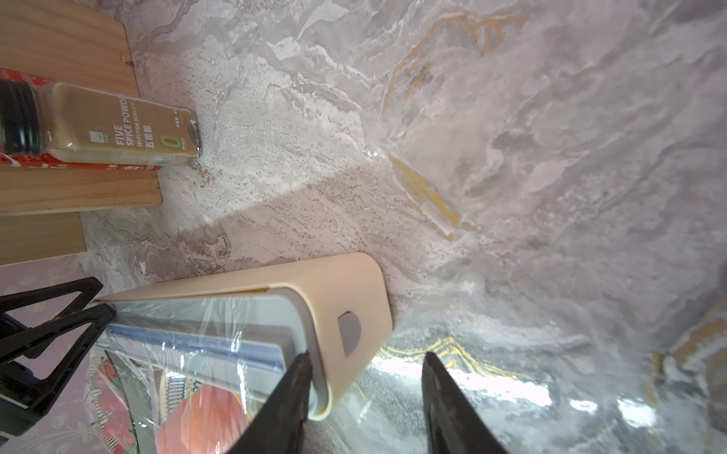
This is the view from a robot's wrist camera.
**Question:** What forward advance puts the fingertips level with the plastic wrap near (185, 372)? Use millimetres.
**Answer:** I'd say 45mm.

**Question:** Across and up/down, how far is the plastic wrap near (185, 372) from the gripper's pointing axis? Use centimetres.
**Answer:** It's 11.9cm left and 7.0cm down.

